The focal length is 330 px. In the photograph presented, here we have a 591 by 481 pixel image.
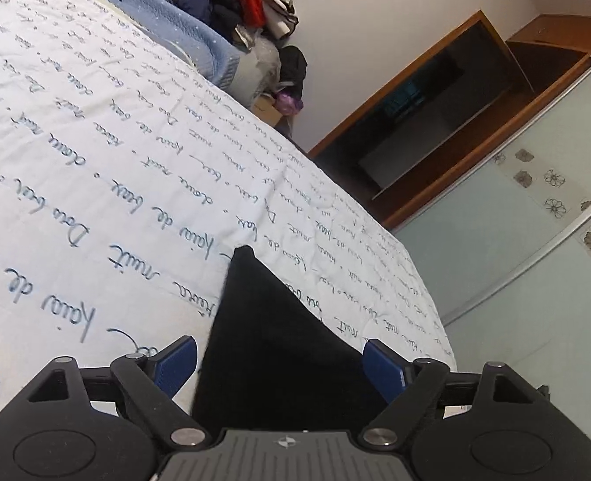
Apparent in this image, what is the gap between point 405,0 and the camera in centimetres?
189.0

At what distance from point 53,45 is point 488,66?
11.291 feet

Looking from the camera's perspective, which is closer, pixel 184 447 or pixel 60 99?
pixel 184 447

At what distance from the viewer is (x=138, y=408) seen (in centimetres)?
6.4

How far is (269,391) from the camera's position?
0.778 ft

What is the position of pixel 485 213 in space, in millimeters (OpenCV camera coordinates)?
(812, -128, 1240)

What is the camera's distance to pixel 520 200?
3.644 ft

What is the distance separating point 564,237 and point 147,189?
116.3 centimetres

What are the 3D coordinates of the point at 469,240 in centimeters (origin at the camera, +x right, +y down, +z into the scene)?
(71.7, -1.3, 122.0)

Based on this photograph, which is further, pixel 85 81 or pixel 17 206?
pixel 85 81

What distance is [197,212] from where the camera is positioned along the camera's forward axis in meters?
0.332

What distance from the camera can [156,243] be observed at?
0.265 meters

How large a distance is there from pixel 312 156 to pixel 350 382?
249.2cm

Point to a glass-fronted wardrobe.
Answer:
[530,233]

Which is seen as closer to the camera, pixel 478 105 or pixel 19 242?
pixel 19 242

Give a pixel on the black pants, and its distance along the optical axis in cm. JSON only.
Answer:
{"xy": [271, 334], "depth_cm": 27.7}

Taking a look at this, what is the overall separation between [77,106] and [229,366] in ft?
1.029

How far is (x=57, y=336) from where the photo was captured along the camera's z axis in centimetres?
15.4

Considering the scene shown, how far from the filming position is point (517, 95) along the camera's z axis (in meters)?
2.066

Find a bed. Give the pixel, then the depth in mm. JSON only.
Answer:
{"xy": [92, 155], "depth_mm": 263}
